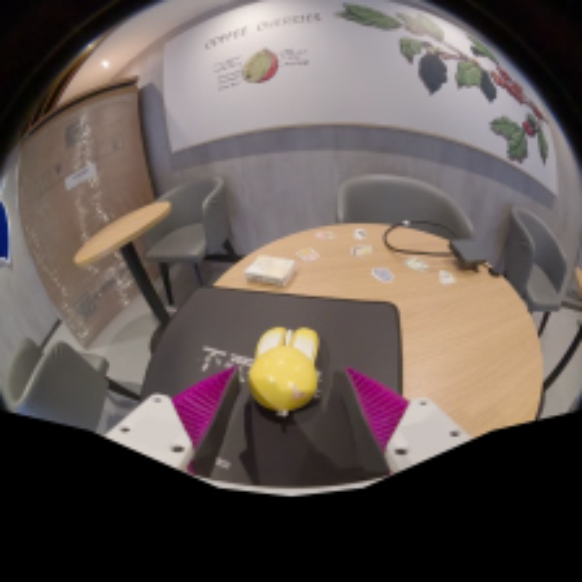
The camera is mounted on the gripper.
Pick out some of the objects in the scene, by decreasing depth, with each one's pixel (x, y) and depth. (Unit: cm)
- gray chair: [198, 227]; 153.1 cm
- gray chair: [367, 198]; 97.9 cm
- small sticker: [307, 253]; 39.6 cm
- small sticker: [359, 250]; 38.8 cm
- small sticker: [414, 263]; 34.5 cm
- small sticker: [383, 274]; 33.1 cm
- small sticker: [445, 276]; 31.1 cm
- black power adapter: [468, 253]; 30.3 cm
- yellow toy: [281, 375]; 17.2 cm
- black mat: [328, 442]; 15.7 cm

